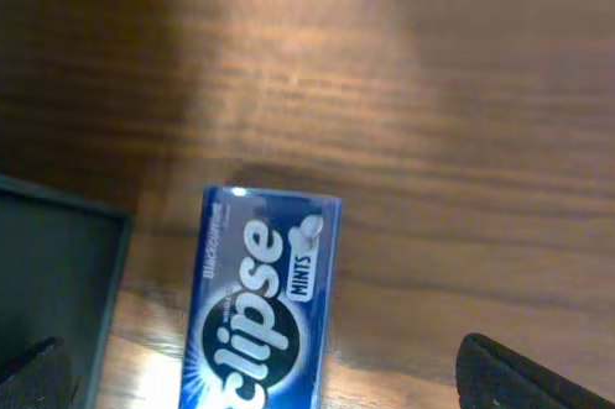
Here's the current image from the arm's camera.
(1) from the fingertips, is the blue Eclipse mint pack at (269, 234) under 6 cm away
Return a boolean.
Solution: true
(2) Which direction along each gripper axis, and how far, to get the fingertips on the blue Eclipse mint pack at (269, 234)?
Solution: right by 0.3 cm / up by 2.3 cm / forward by 2.5 cm
